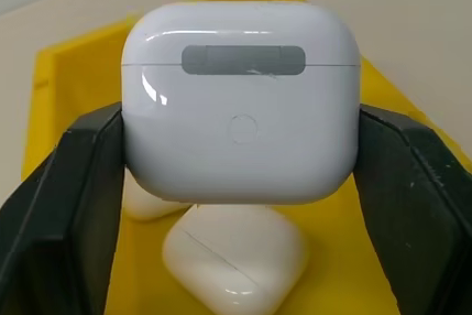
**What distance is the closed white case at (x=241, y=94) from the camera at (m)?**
0.087 meters

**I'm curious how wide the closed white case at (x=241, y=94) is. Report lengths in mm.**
48 millimeters

